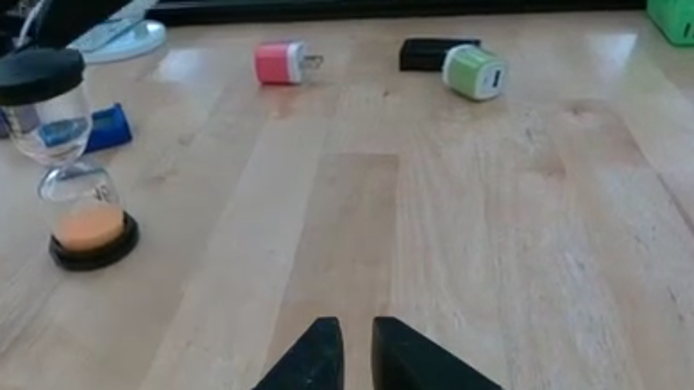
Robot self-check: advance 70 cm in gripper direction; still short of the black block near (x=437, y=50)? no
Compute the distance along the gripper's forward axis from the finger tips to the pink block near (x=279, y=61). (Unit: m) approx. 0.374 m
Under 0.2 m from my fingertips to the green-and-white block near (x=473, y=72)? no
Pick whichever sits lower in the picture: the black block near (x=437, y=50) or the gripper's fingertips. the gripper's fingertips
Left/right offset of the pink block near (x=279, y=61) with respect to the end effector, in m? left: 0.026 m
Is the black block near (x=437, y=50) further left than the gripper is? no
